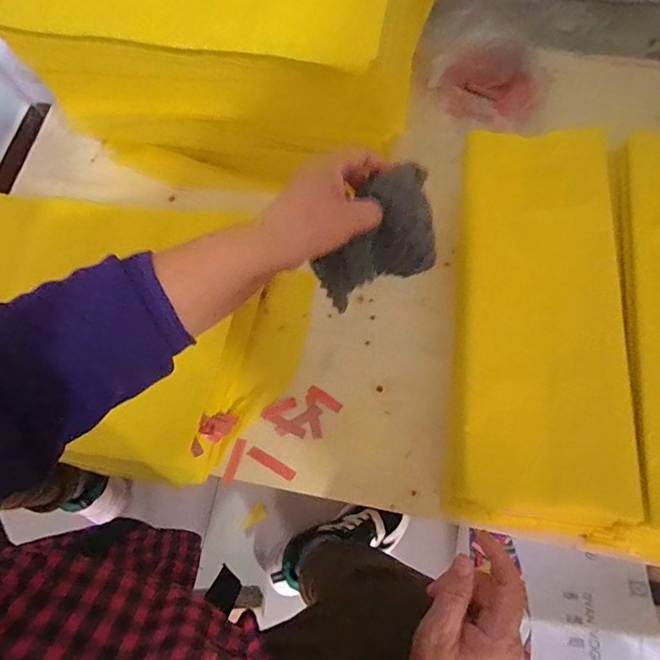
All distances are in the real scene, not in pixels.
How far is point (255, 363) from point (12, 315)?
0.248 meters

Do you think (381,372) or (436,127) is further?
(436,127)

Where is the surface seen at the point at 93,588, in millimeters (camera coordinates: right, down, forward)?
(-144, 158, 275)

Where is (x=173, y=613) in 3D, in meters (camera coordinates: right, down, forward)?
(-0.096, 0.174, 0.276)

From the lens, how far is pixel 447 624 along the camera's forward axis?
1.030 ft

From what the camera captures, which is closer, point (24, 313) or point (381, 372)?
point (24, 313)

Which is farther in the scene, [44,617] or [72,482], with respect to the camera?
[72,482]

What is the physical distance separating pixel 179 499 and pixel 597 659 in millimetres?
702

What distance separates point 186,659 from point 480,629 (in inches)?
7.70

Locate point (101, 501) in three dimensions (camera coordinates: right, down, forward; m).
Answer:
(-0.408, 0.306, 0.805)

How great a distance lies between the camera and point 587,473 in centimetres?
35.5

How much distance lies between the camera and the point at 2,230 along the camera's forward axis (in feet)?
1.690

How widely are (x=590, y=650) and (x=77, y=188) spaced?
95.1 cm

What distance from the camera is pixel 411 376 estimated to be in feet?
1.582

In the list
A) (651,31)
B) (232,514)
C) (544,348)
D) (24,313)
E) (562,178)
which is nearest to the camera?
(24,313)

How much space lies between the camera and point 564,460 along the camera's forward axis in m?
0.364

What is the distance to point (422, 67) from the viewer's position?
55.7 centimetres

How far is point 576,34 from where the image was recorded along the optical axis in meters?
0.674

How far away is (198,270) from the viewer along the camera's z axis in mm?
304

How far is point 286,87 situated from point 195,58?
0.083 m

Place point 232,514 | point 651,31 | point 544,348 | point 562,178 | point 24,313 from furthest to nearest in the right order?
point 232,514 > point 651,31 > point 562,178 > point 544,348 > point 24,313

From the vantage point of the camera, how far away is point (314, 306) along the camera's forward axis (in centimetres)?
51.3

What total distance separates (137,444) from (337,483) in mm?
196
